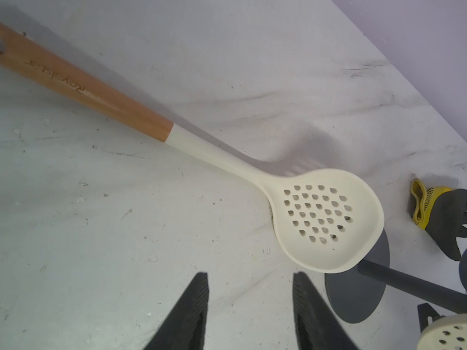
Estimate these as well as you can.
Relative to my gripper, is the cream perforated utensil at <327, 211> on the left or the right? Answer in JSON.
Answer: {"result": "right"}
How far is the wooden handle from the tool's pointing line, up or down, in the wrist camera image (centimetres)? Answer in JSON. Count up as positive.
Answer: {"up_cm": 8}
How far should you strafe to line up with the wooden handle (centimetres)? Answer in JSON. Use signs: + is right.
Answer: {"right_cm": -14}
